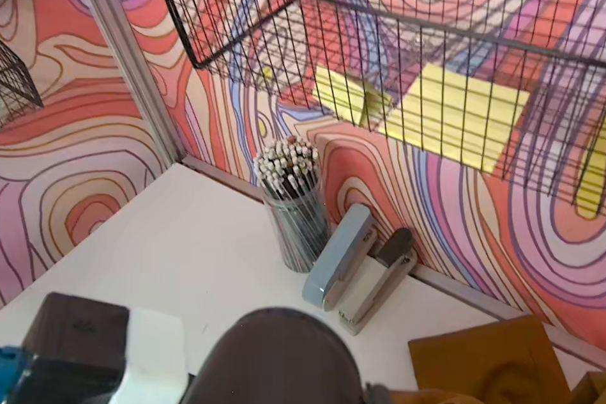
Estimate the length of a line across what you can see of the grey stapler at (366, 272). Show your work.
True size ~ 11.0 cm
Opposite edges: (326, 245), (392, 289)
Size in the image = sqrt((392 - 326)**2 + (289 - 245)**2) = 79 px
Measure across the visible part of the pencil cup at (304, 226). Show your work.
True size ~ 7.7 cm
Opposite edges: (276, 235), (328, 220)
Size in the image = sqrt((328 - 276)**2 + (235 - 220)**2) = 54 px
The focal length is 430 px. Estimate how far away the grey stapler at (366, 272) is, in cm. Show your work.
Distance from the camera = focal length * true size / size in the image = 430 * 11.0 / 79 = 59.9 cm
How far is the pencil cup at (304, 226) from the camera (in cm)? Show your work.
Distance from the camera = focal length * true size / size in the image = 430 * 7.7 / 54 = 61.3 cm
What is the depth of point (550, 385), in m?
0.514
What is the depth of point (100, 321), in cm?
13.8
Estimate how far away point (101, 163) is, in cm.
78.0
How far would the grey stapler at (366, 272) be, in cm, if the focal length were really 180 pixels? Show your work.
Distance from the camera = focal length * true size / size in the image = 180 * 11.0 / 79 = 25.1 cm
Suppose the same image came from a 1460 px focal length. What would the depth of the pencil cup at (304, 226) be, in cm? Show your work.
Distance from the camera = focal length * true size / size in the image = 1460 * 7.7 / 54 = 208.2 cm
